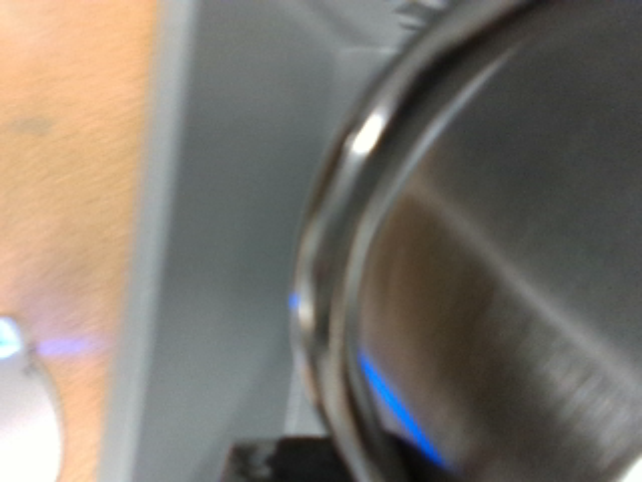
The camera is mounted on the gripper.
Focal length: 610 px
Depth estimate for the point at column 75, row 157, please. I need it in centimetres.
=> 47.2 centimetres
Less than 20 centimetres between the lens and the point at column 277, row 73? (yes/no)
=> no
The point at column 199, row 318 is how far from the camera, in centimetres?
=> 25.1 centimetres
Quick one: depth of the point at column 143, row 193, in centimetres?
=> 22.9 centimetres
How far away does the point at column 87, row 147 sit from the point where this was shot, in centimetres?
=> 46.8 centimetres
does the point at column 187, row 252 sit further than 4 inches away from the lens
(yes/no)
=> yes
